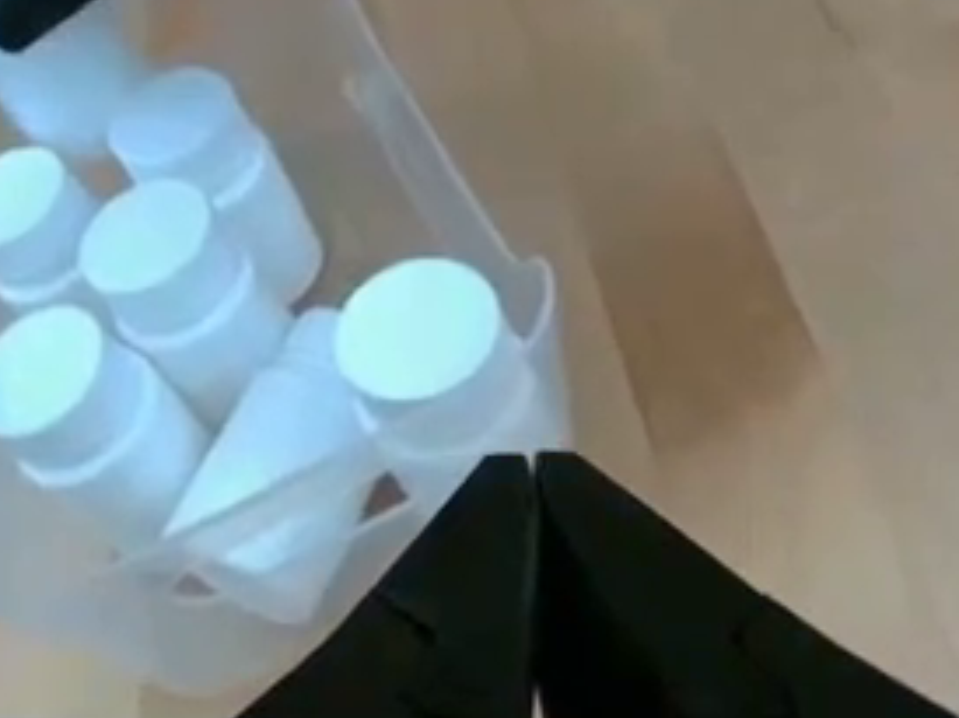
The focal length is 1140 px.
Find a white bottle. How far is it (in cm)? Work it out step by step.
Pixel: (183, 131)
Edge pixels: (138, 93), (321, 246)
Size in pixels = √((321 - 138)² + (246 - 93)²) = 239 px
Real size ≈ 6.6 cm
Distance from the camera = focal length · real size / size in pixels = 1140 · 6.6 / 239 = 31.5 cm
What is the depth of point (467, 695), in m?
0.062
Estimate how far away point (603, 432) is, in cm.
29.4
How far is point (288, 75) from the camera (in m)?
0.420
